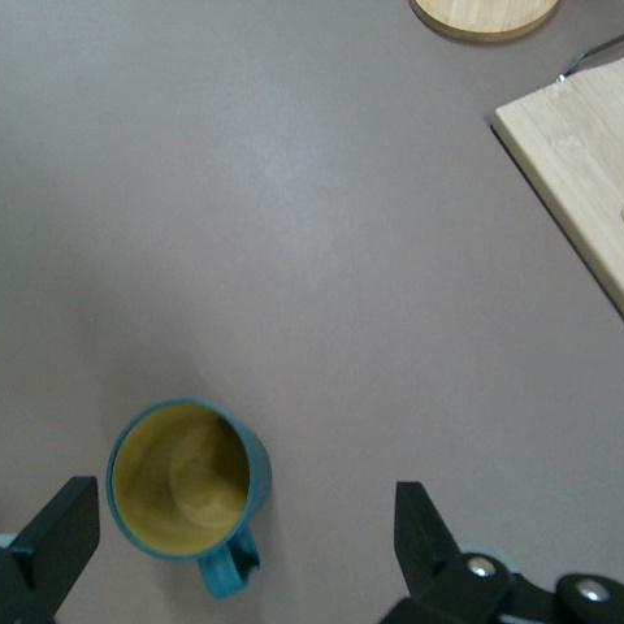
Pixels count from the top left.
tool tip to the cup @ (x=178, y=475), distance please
around 20.5 centimetres

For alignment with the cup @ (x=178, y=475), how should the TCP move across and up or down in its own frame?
left by 6.1 centimetres, down by 6.5 centimetres

